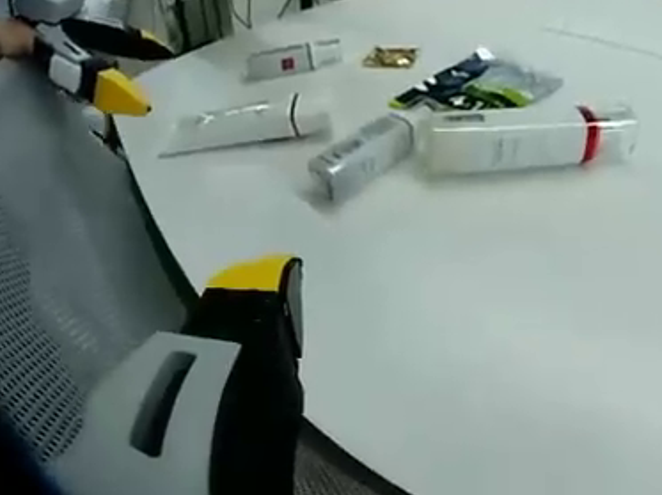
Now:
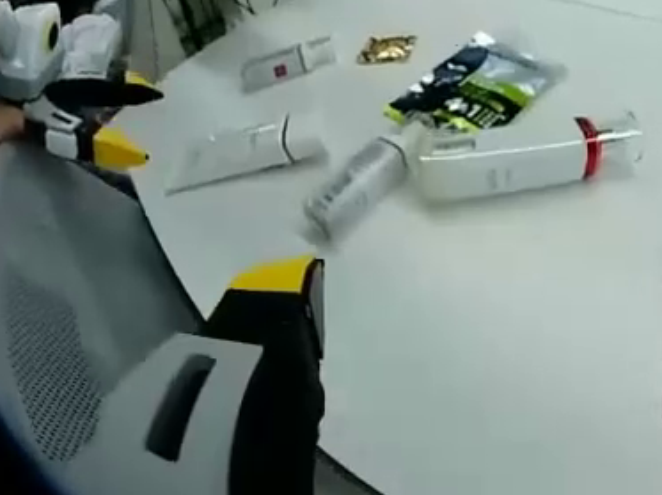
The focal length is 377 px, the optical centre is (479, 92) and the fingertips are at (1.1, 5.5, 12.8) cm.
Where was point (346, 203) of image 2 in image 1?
[354, 164]
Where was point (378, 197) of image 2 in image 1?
[384, 167]
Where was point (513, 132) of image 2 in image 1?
[519, 113]
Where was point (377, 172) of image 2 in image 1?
[386, 141]
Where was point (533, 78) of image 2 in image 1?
[532, 87]
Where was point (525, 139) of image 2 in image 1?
[530, 119]
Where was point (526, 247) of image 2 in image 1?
[529, 217]
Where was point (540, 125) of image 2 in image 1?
[543, 110]
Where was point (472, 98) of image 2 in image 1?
[475, 96]
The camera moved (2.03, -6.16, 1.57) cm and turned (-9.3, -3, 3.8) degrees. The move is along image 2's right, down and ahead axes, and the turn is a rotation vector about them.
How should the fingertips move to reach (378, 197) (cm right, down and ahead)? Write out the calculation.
In image 1: (384, 167)
Lens distortion: small
Corrected for the turn = (384, 167) rotated by (9.3, 3, -3.8) degrees = (409, 110)
Disparity in y = 110 - 197 = -87 px
Pixels from centre = 110 - 92 = 18 px
Depth = (focal length · move down - pixels from centre · move ahead) / disparity = (377 · (-6.16) - 18 · 1.57) / (-87) = (-2322.32 - 28.26) / (-87) = -2350.58 / (-87) = 27.0 cm
Right of the camera ≈ -7.7 cm
Down from the camera ≈ 8.0 cm
From the fingertips = (right, down, depth) - fingertips = (-7.7, 8.0, 27.0) - (1.1, 5.5, 12.8) = (-8.8, 2.5, 14.2) cm
Is that point where the fingertips would close? no
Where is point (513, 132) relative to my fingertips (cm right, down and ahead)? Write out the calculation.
In image 1: (519, 113)
Lens distortion: small
Corrected for the turn = (519, 113) rotated by (9.3, 3, -3.8) degrees = (539, 48)
Disparity in y = 48 - 132 = -84 px
Pixels from centre = 48 - 92 = -44 px
Depth = (focal length · move down - pixels from centre · move ahead) / disparity = (377 · (-6.16) - (-44) · 1.57) / (-84) = (-2322.32 - (-69.08)) / (-84) = -2253.24 / (-84) = 26.8 cm
Right of the camera = (x - centre x) · depth / focal length = (513 - 479) · 26.8 / 377 = 2.4 cm
Down from the camera = (y - centre y) · depth / focal length = (132 - 92) · 26.8 / 377 = 2.8 cm
From the fingertips = (right, down, depth) - fingertips = (2.4, 2.8, 26.8) - (1.1, 5.5, 12.8) = (1.3, -2.7, 14.0) cm
Is that point where the fingertips would close? no
